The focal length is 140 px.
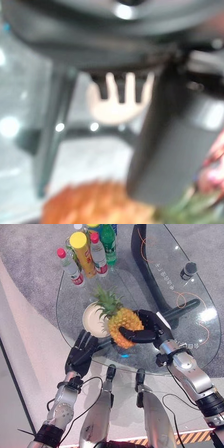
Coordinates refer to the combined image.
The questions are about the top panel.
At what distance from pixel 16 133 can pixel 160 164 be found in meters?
0.33

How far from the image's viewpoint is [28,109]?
0.972 ft

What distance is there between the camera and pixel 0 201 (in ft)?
1.37

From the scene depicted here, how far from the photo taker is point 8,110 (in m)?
0.28

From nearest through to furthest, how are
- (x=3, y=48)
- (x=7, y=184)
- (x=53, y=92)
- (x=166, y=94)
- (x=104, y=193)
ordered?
(x=166, y=94) < (x=104, y=193) < (x=3, y=48) < (x=53, y=92) < (x=7, y=184)

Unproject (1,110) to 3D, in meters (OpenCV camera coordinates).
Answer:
(-0.191, -0.003, 0.277)

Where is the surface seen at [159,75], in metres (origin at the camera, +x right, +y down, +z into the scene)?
(0.022, -0.017, 0.064)

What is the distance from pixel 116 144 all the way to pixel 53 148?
204mm

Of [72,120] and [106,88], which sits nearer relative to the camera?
[106,88]

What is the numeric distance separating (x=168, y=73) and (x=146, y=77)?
0.03 meters

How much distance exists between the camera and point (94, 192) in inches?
5.12

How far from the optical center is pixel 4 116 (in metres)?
0.29

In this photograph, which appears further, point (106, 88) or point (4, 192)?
point (4, 192)

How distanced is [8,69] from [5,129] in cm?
12.2

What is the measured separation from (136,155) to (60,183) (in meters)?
0.49

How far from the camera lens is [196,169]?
6.9 centimetres

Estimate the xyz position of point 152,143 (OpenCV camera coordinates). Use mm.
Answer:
(20, 16, 68)

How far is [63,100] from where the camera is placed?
306 millimetres

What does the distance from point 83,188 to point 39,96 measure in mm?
210

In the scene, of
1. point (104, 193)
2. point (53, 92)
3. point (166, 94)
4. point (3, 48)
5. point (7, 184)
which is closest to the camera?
point (166, 94)

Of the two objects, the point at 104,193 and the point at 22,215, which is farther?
the point at 22,215

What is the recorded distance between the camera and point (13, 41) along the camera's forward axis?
0.23 metres

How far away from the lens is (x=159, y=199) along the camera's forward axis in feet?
0.31
